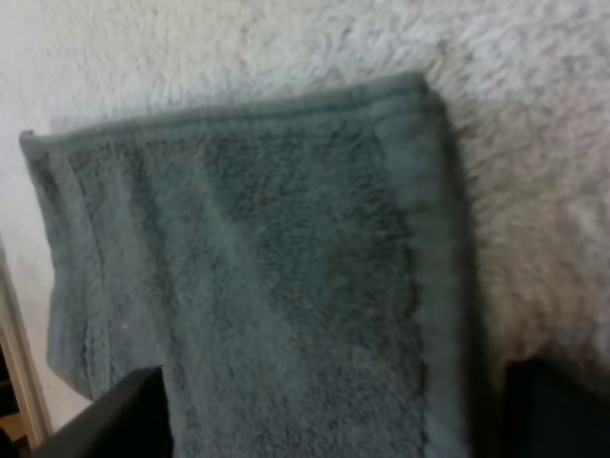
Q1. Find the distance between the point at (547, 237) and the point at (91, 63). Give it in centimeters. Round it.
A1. 20 cm

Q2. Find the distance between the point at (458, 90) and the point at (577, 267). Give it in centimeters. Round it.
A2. 4 cm

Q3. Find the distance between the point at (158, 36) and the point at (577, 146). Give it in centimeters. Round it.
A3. 14 cm

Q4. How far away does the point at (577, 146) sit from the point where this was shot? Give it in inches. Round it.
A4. 4 in

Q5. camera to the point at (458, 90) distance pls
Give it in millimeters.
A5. 102 mm

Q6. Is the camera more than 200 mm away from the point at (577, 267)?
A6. No

